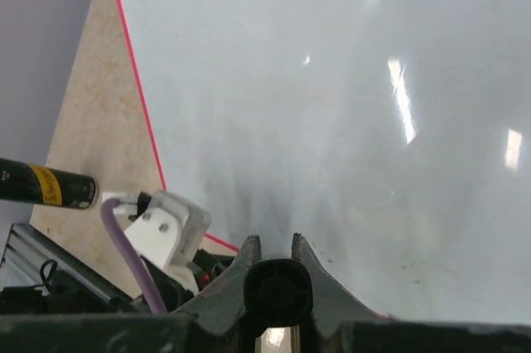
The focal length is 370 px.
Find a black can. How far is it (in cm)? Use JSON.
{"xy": [14, 180], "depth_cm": 48.7}
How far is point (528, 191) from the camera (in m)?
0.278
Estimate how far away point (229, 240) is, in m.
0.441
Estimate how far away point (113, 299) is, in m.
0.530
